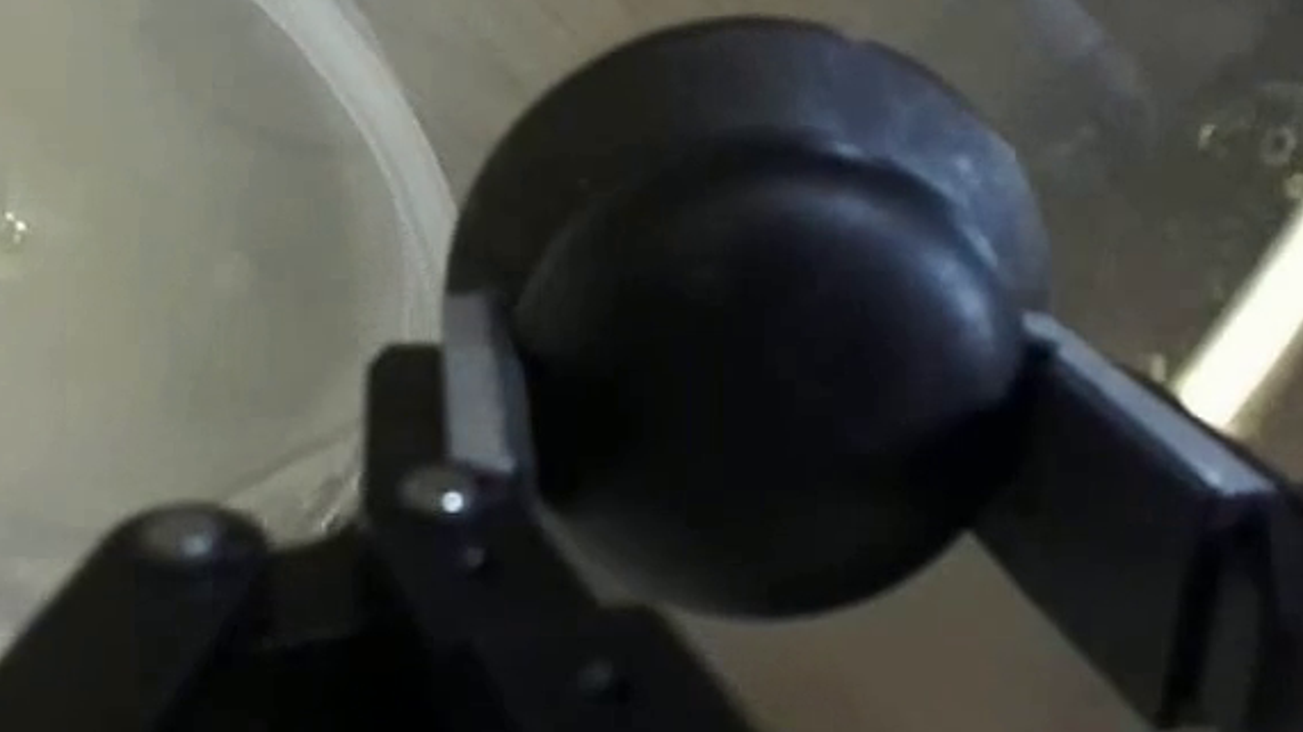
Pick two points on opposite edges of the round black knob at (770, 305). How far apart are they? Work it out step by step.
Physical size ~ 5.8 cm
Edges: (655, 35), (890, 587)
Apparent size = sqrt((890 - 655)**2 + (587 - 35)**2) = 600 px
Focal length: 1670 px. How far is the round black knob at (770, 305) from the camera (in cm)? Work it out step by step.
Depth = focal length * physical size / apparent size = 1670 * 5.8 / 600 = 16.1 cm
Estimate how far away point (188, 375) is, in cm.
41.3
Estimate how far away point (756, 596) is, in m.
0.154
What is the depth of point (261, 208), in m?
0.389
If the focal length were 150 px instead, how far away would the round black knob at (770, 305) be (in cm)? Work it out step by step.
Depth = focal length * physical size / apparent size = 150 * 5.8 / 600 = 1.4 cm
